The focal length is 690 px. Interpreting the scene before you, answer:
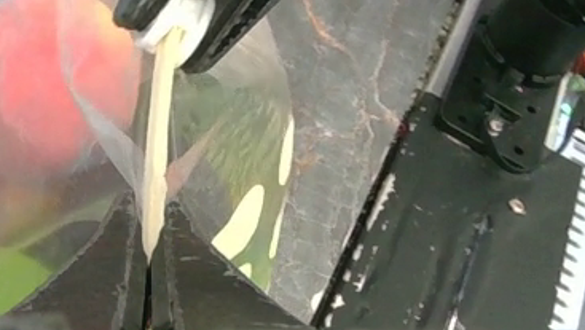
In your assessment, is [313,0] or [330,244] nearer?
[330,244]

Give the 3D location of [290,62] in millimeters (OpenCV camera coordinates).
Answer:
(-2, -67, 458)

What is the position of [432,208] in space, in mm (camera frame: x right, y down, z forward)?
(81, 25, 436)

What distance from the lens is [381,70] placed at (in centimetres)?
48.3

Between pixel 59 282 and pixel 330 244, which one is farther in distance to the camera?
pixel 330 244

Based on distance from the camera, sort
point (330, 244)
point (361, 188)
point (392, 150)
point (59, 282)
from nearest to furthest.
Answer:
point (59, 282), point (330, 244), point (361, 188), point (392, 150)

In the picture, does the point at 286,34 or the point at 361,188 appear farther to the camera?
the point at 286,34

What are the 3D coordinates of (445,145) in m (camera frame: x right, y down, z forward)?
(0.094, -0.013, 0.465)

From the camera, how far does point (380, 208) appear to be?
42.3cm

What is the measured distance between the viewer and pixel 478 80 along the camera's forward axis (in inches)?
19.49

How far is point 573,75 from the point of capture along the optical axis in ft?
1.733

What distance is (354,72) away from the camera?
0.473m

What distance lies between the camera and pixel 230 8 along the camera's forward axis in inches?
4.77

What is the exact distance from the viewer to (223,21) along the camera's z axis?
0.123 meters

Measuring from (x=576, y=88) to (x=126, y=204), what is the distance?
463 millimetres

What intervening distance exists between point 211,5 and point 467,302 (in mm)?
323

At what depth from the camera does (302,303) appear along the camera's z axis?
376 mm

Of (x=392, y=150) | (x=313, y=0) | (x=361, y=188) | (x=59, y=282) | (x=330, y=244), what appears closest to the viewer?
(x=59, y=282)

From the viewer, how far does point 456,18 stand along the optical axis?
535mm

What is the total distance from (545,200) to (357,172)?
0.402 feet

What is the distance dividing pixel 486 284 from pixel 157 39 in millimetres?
337

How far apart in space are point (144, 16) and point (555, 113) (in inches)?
17.06

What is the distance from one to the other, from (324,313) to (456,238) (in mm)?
100
